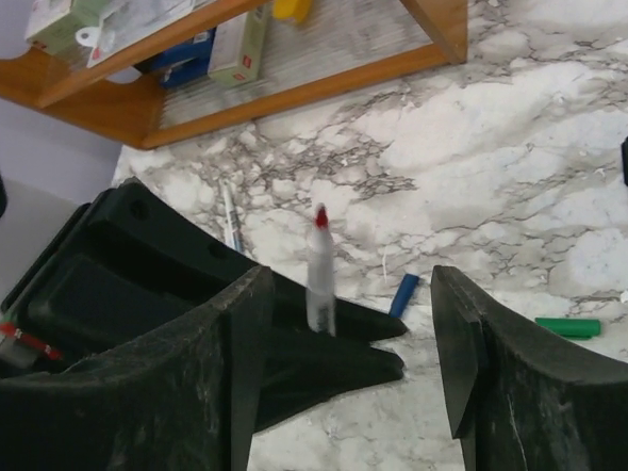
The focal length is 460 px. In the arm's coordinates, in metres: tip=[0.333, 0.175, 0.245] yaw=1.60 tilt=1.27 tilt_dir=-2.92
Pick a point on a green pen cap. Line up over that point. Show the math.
Green pen cap: at (573, 327)
Where the gripper would land: (533, 332)
Gap right in the picture ≈ 0.029 m
Gap up in the picture ≈ 0.001 m
Picture right, in the arm's axes = (cos(yaw), sin(yaw)) = (cos(1.60), sin(1.60)) = (-0.029, 1.000)
Picture up, in the arm's axes = (-sin(yaw), cos(yaw)) = (-1.000, -0.029)
Move = gap right * picture right + gap up * picture up = 0.029 * (-0.029, 1.000) + 0.001 * (-1.000, -0.029) = (-0.002, 0.029) m
New position = tip + move = (0.333, 0.175) + (-0.002, 0.029) = (0.331, 0.204) m
Distance to move = sqrt((-0.002)^2 + 0.029^2) = 0.029 m
Lined up before the move (within 0.02 m)? 0.029 >= 0.02, so no
